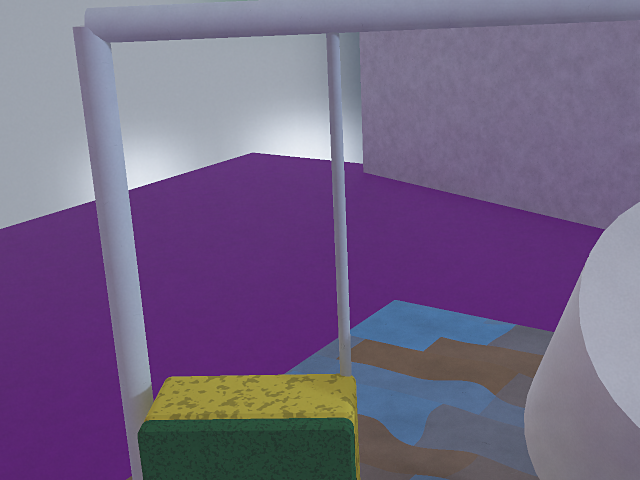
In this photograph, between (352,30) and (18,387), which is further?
(18,387)

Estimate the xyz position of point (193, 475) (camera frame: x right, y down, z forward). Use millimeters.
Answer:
(-38, 70, 243)

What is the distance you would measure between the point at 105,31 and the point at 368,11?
0.245 feet

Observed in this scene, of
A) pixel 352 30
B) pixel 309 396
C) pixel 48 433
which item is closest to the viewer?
pixel 352 30

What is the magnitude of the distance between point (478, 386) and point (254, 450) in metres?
0.536

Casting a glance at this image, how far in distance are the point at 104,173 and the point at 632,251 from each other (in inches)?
6.12

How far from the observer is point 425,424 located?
0.686m

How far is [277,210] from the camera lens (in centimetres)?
475.5

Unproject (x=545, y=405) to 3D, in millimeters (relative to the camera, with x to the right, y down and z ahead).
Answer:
(76, 56, 274)

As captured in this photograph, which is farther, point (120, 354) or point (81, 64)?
point (120, 354)

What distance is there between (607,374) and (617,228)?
0.045 meters

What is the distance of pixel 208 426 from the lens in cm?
23.9

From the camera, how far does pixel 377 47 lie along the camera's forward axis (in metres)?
5.198

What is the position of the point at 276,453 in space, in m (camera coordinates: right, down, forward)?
(-0.013, 0.062, 0.239)

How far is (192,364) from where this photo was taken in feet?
9.430

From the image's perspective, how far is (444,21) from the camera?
22.7cm

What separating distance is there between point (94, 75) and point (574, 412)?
172 mm

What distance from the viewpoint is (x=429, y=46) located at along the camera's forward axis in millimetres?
4833

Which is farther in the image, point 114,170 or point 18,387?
point 18,387

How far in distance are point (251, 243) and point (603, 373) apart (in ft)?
13.072

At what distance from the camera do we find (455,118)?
479.2 centimetres

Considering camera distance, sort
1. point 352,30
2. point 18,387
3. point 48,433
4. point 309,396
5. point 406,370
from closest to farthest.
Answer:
point 352,30
point 309,396
point 406,370
point 48,433
point 18,387

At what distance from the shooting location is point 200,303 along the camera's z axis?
3.421 metres
